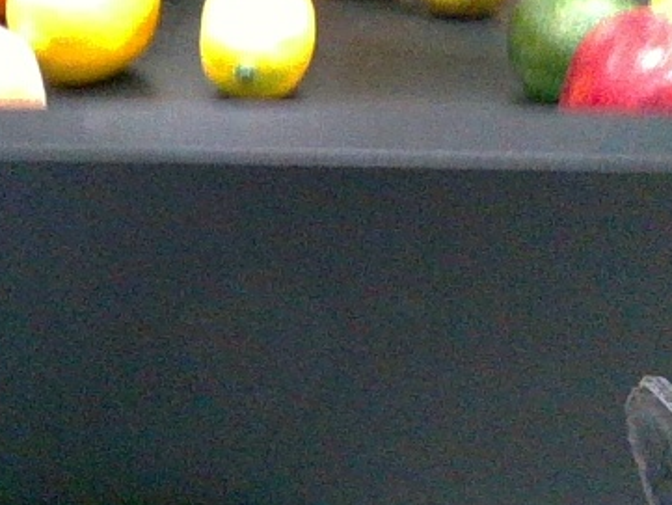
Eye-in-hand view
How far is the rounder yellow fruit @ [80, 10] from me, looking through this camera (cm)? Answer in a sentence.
The z-distance from the camera to the rounder yellow fruit @ [80, 10] is 34.3 cm.
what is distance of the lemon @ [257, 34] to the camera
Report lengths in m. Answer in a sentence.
The camera is separated from the lemon @ [257, 34] by 0.345 m.
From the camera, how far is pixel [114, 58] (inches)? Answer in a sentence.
From where the picture was taken, pixel [114, 58] is about 14.2 in away.
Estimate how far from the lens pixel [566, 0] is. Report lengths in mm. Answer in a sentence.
Along the camera's viewing axis, pixel [566, 0] is 345 mm out.
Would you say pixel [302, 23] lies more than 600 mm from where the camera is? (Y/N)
N
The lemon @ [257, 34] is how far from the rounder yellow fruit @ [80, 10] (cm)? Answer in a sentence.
A string stretched from the rounder yellow fruit @ [80, 10] to the lemon @ [257, 34] would measure 8.7 cm.
